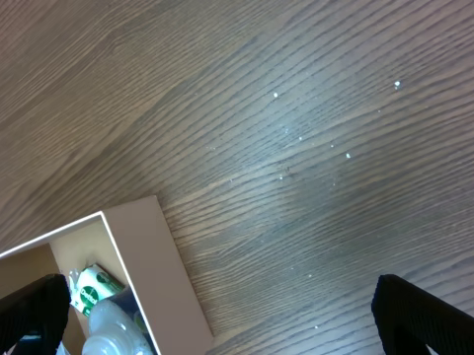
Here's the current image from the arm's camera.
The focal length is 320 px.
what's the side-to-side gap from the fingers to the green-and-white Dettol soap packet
Roughly 15.0 cm left for the green-and-white Dettol soap packet.
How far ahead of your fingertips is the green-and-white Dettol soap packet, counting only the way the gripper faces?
Roughly 22.8 cm ahead of the tips.
